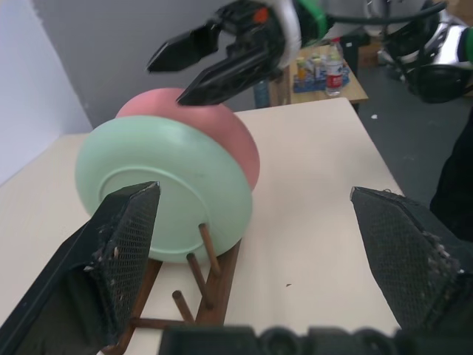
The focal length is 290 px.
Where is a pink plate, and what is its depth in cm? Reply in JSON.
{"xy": [233, 136], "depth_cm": 28.0}
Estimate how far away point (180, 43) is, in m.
0.247
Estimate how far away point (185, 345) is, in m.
0.048
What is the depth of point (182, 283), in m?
0.334
